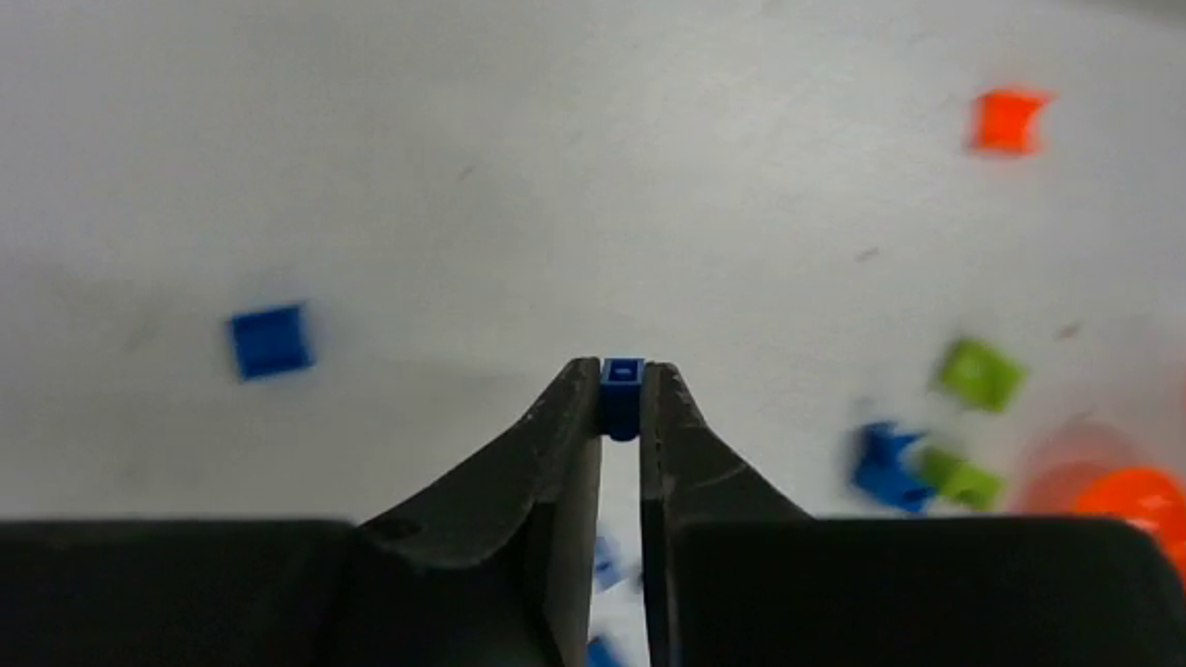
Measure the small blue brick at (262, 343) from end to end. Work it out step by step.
Actual size: about 1.5 cm
Endpoints: (235, 349), (302, 336)
Size in the image = sqrt((302 - 235)^2 + (349 - 336)^2) = 68 px
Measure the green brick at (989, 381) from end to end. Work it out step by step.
Actual size: about 2.2 cm
Endpoints: (948, 356), (1013, 395)
Size in the image = sqrt((1013 - 948)^2 + (395 - 356)^2) = 76 px
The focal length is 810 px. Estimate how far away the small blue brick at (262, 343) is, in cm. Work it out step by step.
Depth = focal length * actual size / size in the image = 810 * 1.5 / 68 = 17.9 cm
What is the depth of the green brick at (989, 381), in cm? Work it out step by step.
Depth = focal length * actual size / size in the image = 810 * 2.2 / 76 = 23.4 cm
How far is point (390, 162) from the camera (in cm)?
19.8
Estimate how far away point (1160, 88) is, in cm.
24.4
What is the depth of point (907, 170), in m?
0.228
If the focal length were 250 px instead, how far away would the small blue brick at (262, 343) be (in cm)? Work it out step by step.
Depth = focal length * actual size / size in the image = 250 * 1.5 / 68 = 5.5 cm
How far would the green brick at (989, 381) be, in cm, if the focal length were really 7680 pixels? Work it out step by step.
Depth = focal length * actual size / size in the image = 7680 * 2.2 / 76 = 222.3 cm
